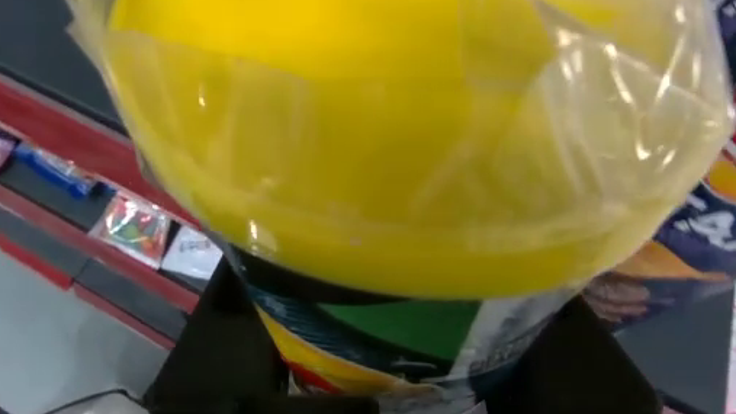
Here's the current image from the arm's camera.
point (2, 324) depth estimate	1065 mm.
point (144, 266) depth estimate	695 mm.
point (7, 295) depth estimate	1090 mm.
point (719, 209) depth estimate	156 mm.
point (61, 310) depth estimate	1079 mm.
